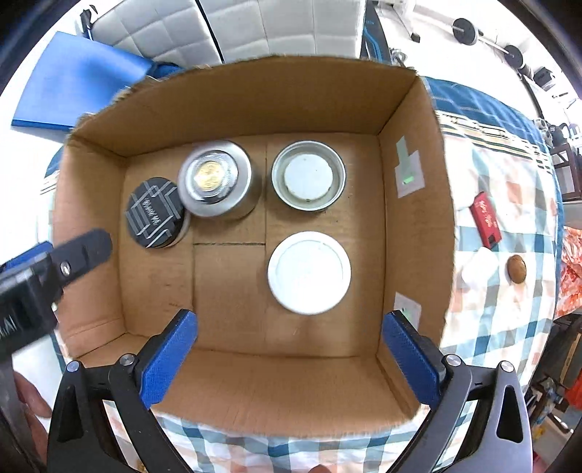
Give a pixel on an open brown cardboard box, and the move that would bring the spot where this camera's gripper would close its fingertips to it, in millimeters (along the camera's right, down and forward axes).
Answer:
[254, 381], offset (-31, 84, 44)

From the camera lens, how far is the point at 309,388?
165 millimetres

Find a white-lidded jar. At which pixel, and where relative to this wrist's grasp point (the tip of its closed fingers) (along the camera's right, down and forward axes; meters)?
(309, 273), offset (0.016, -0.016, 0.044)

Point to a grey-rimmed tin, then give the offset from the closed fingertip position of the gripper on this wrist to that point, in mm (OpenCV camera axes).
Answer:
[308, 175], offset (16, -97, 54)

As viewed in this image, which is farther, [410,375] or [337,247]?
[337,247]

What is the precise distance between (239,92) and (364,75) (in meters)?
0.094

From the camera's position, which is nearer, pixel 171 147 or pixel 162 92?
pixel 162 92

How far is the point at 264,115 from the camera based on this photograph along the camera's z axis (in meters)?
0.176

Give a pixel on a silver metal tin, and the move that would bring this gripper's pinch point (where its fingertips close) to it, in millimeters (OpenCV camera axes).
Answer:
(218, 179), offset (-56, -89, 35)

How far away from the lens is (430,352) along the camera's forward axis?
0.221 feet

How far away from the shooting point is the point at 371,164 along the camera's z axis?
7.96 inches

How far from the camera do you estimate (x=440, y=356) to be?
6.4cm

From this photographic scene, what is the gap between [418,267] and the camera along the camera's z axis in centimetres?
14.4

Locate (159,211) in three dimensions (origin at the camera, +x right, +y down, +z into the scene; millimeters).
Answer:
(-125, -36, 192)

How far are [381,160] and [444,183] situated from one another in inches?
4.14

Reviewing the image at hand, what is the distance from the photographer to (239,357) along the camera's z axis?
8.40 inches

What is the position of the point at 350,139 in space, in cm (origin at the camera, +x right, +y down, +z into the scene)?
(6.3, -10.9, 20.2)

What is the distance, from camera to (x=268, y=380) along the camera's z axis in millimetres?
175

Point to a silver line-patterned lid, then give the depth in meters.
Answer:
(155, 213), 0.192 meters

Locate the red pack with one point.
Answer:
(486, 220)

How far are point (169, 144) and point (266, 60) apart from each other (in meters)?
0.158

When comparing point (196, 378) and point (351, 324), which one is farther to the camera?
point (351, 324)

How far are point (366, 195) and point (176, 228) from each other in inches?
7.30
